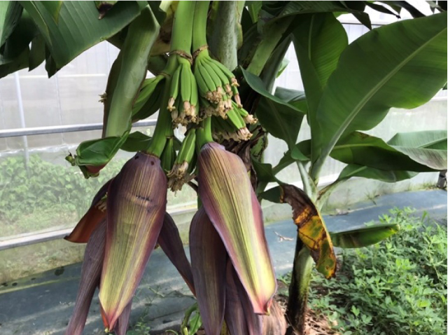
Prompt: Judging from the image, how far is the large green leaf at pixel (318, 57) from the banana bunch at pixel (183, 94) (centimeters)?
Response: Around 80 cm.

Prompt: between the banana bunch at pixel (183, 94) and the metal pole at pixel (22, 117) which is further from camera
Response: The metal pole.

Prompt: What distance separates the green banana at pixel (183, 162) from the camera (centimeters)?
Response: Around 98 cm.

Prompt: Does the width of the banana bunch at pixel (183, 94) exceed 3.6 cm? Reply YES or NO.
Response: YES.

